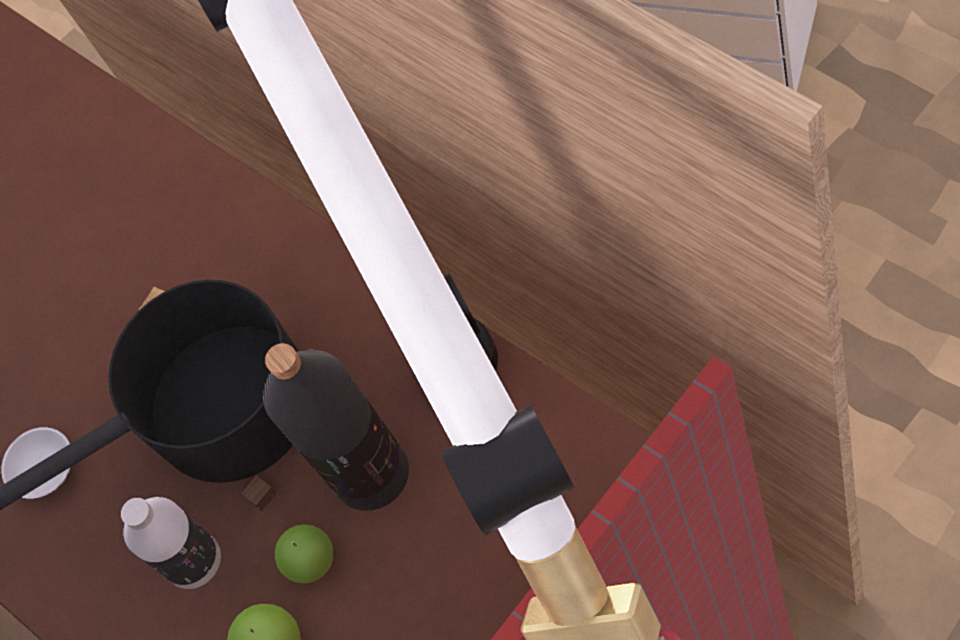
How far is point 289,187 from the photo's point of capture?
2.843 metres

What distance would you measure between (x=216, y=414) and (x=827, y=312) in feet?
2.339

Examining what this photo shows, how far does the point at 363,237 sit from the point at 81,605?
76.2cm

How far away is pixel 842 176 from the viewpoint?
2874mm

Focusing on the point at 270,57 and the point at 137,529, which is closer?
the point at 270,57

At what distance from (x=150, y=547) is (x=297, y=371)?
290 millimetres

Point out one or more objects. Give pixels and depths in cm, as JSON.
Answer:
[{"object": "pot", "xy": [187, 388], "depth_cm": 201.0}, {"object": "bottle", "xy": [170, 541], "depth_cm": 180.4}]

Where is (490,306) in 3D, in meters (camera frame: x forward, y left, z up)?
(2.580, -0.016, 0.020)

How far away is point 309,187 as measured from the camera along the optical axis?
108.05 inches

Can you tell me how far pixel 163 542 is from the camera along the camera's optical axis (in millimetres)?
1800

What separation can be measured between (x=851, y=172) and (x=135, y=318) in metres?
1.387

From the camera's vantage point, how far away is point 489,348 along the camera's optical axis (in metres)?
1.913

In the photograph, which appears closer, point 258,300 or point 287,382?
point 287,382

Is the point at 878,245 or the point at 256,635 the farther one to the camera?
the point at 878,245

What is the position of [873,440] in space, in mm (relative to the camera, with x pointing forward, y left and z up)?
(2670, -602, -184)

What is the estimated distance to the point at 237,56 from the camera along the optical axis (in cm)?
238.7

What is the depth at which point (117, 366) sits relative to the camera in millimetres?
1927

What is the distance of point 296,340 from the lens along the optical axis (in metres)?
2.010
